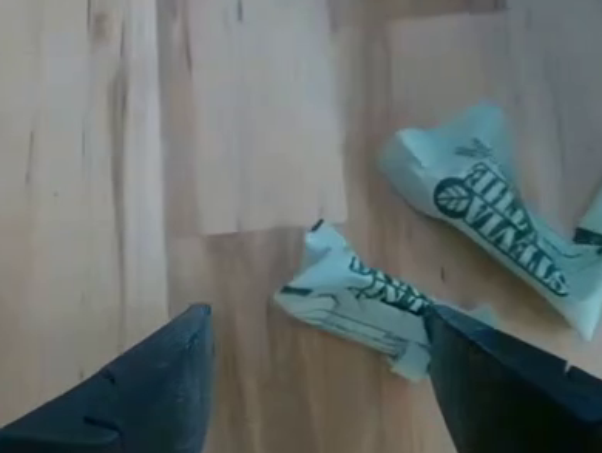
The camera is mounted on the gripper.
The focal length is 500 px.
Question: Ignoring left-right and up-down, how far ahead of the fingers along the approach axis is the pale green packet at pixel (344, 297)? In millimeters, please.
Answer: About 5 millimeters.

